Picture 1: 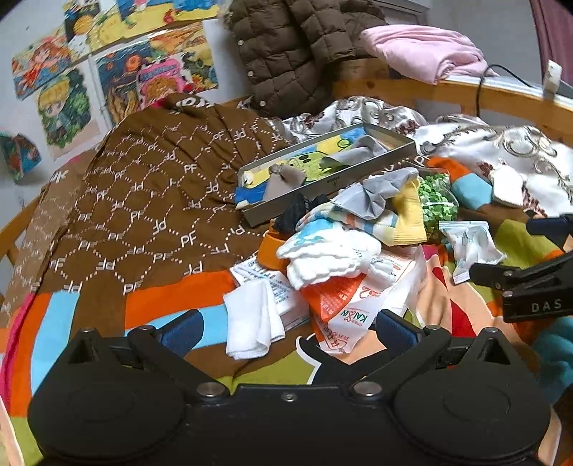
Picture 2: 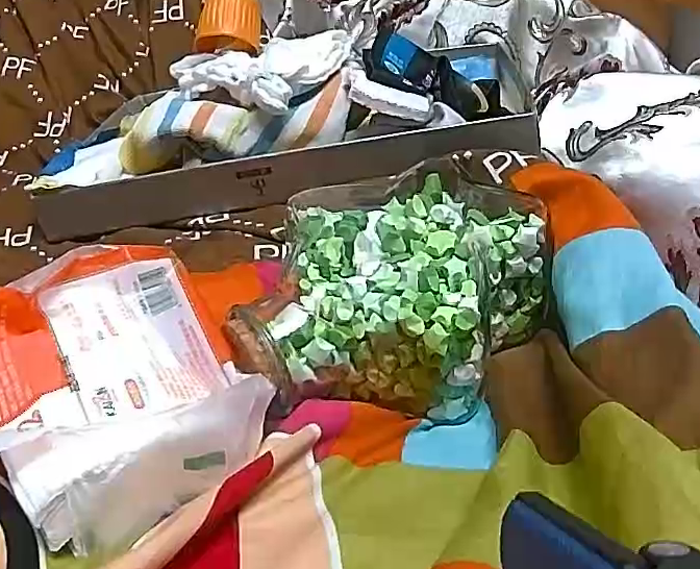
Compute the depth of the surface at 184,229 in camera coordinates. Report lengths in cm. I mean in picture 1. 47.9 cm.
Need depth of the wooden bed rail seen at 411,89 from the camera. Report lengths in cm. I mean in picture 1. 56.0 cm.
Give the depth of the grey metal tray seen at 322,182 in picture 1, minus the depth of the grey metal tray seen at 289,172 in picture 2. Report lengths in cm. -19.4 cm.
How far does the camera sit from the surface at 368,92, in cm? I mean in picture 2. 68.4 cm.
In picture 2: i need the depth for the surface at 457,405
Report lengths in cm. 46.9 cm.
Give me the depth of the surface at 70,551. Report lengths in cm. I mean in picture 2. 39.9 cm.
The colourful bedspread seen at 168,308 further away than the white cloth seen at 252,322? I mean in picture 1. Yes.
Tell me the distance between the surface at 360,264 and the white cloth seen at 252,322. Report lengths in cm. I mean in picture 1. 12.8 cm.
